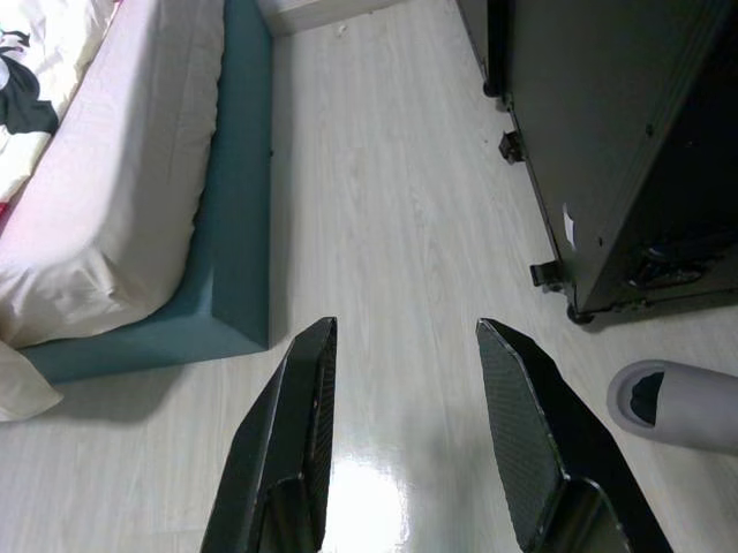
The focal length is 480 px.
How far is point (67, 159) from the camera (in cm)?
65.4
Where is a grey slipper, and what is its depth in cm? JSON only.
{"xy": [675, 402], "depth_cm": 62.8}
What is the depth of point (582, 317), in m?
0.684
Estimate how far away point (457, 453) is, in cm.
70.9
